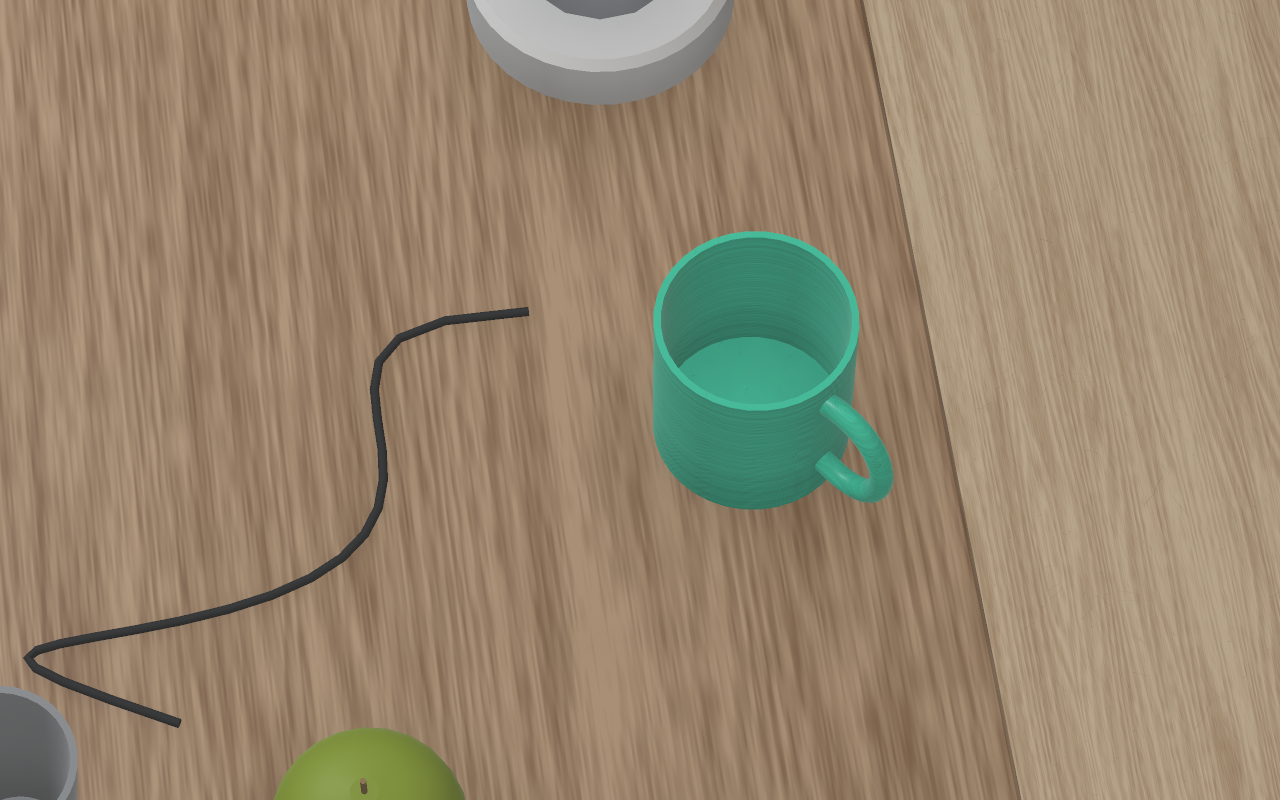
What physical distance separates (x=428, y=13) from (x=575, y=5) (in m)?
0.082

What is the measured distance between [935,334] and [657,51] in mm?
907

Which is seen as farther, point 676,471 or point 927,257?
point 927,257

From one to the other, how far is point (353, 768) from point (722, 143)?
37.0 cm

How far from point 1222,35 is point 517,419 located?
1154mm

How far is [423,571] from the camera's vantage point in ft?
6.045

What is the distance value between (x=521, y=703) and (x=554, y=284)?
0.199 meters

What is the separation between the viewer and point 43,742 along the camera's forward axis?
1.746 meters

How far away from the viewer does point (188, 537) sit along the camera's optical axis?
72.83 inches

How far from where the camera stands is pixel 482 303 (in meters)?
1.904

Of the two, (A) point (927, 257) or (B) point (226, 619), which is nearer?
(B) point (226, 619)

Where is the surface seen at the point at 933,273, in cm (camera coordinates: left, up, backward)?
(-18.9, 8.1, -282.8)

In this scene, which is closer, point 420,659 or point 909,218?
point 420,659

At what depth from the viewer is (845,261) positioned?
191.4cm

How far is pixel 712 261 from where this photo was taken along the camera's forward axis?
1.826 meters

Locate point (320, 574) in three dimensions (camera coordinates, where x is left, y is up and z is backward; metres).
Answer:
(0.134, -0.073, -1.838)

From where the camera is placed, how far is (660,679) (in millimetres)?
1819

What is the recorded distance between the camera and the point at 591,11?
1927mm

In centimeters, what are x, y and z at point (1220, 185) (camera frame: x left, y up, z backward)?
(-37.7, 13.9, -285.9)

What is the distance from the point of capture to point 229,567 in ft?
6.048

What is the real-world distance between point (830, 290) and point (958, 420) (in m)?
0.963

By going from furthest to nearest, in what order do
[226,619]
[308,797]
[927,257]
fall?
[927,257] → [226,619] → [308,797]

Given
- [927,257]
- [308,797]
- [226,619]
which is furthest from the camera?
[927,257]
